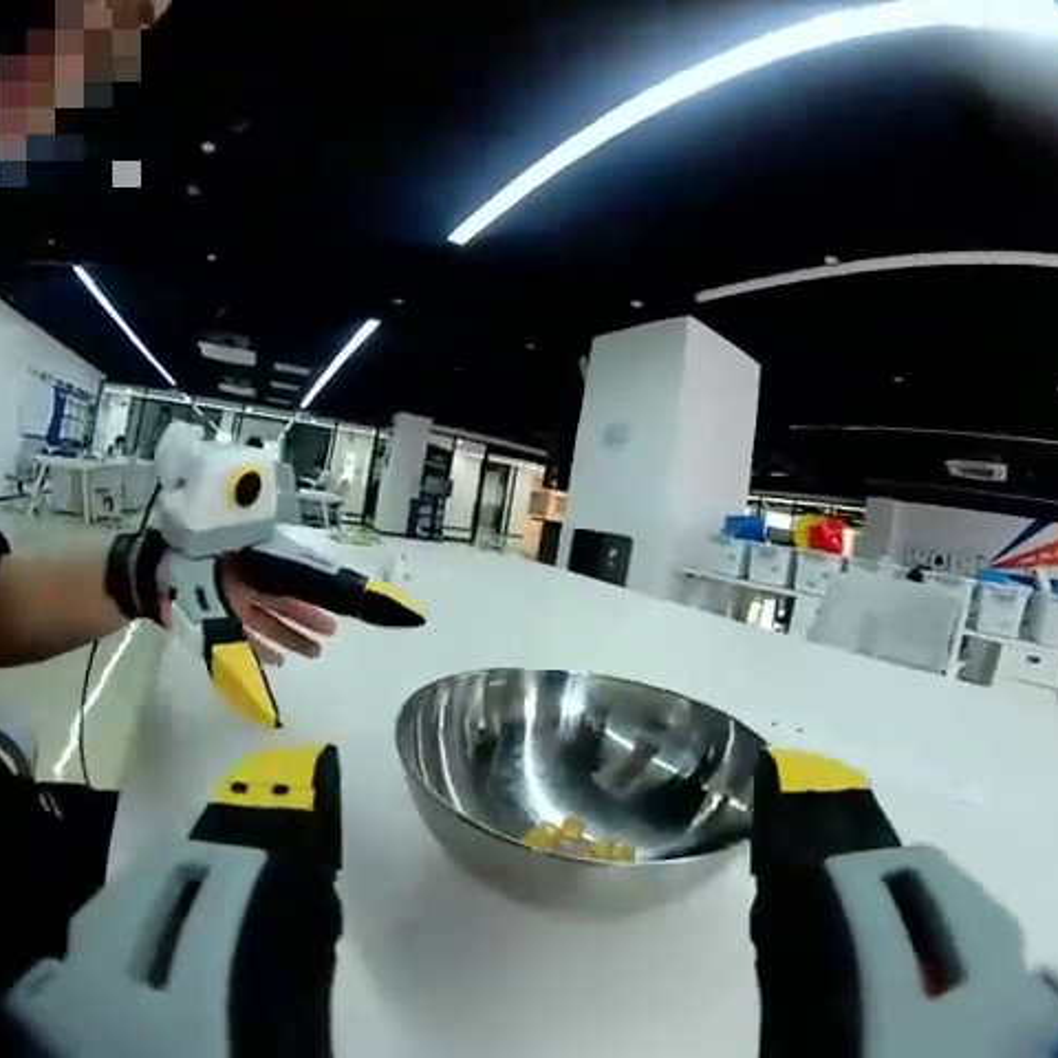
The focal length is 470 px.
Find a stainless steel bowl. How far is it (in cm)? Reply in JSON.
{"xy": [508, 750], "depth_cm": 26.3}
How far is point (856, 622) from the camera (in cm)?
118.4
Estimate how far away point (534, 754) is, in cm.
26.7
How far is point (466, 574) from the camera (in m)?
1.264
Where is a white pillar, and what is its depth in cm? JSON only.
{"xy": [664, 450], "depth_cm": 301.2}
